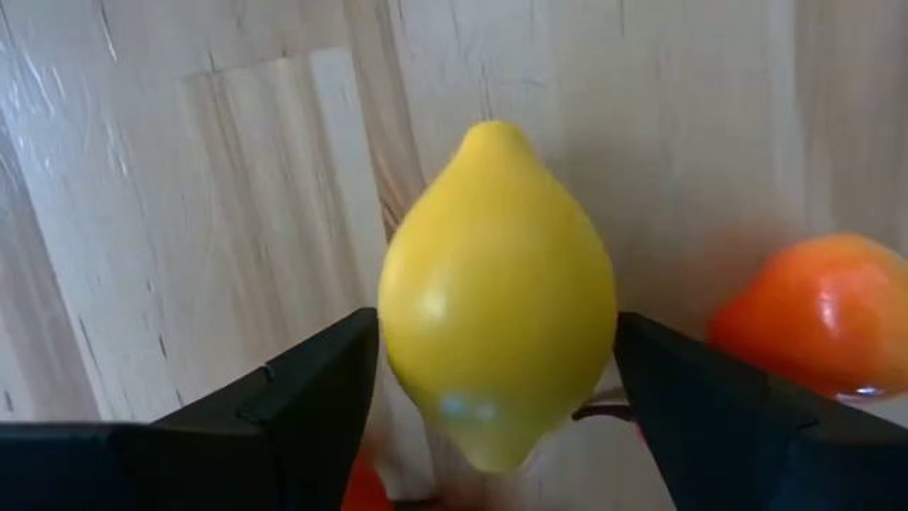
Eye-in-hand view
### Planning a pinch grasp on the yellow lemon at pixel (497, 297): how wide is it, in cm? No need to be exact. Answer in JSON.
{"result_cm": 5}

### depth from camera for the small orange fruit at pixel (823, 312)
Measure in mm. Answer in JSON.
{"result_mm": 84}

